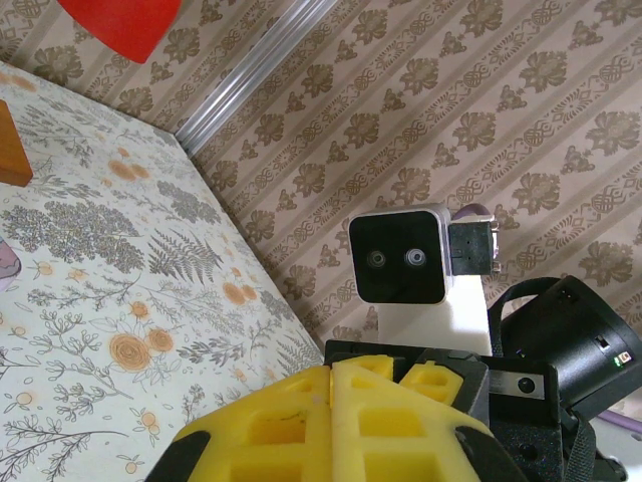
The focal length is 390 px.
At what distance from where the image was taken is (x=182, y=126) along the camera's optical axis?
2.692 feet

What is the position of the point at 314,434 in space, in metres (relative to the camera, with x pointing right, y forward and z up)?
(-0.002, 0.063, -0.031)

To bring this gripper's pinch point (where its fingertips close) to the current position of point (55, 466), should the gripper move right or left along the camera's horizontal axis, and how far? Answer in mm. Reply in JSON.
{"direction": "left", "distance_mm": 178}

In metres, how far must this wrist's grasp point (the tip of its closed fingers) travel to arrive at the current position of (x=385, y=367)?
0.055

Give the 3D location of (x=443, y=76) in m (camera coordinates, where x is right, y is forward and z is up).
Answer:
(0.207, 0.673, 0.285)

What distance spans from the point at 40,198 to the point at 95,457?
0.269 meters

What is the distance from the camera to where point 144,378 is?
1.155 ft

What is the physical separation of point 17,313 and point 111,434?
0.119 meters

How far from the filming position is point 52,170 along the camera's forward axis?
1.460 feet

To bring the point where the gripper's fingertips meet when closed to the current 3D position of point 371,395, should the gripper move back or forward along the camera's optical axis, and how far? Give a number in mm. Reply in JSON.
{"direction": "back", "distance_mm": 19}

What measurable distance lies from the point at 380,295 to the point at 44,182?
420 mm

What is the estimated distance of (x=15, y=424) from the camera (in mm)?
252

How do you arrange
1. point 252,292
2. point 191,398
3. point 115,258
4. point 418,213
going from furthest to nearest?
point 252,292
point 115,258
point 191,398
point 418,213

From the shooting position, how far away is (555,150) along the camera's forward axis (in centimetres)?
60.6

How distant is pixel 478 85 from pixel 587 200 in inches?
9.90

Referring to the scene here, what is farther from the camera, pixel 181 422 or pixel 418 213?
pixel 181 422

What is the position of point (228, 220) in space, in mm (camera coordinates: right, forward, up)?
(-180, 732, 40)

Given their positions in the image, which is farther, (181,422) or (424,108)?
(424,108)

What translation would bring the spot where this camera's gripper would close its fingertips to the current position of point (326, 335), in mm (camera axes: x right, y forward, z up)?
(2, 624, -138)

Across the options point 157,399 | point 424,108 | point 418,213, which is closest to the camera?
point 418,213

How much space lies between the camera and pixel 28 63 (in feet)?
1.817

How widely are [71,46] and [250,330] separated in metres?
0.493

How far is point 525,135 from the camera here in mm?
623

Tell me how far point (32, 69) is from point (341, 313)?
611mm

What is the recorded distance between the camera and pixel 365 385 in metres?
0.080

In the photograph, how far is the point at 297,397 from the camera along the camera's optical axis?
75 mm
